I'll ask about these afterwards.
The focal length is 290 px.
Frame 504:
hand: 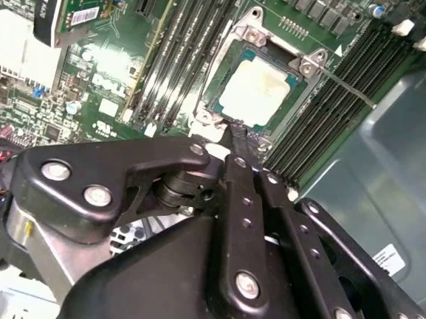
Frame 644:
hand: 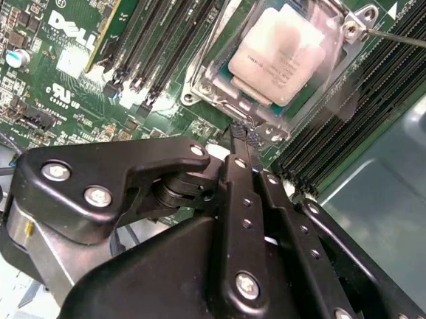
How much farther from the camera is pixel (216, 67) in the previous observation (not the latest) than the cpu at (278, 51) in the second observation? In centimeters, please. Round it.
6cm
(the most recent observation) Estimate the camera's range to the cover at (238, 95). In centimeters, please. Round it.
17cm
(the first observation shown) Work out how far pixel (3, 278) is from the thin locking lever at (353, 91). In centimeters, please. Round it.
31cm
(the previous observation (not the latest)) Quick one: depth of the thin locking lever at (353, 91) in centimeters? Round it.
22cm
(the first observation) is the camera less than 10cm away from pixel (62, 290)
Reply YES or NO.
YES
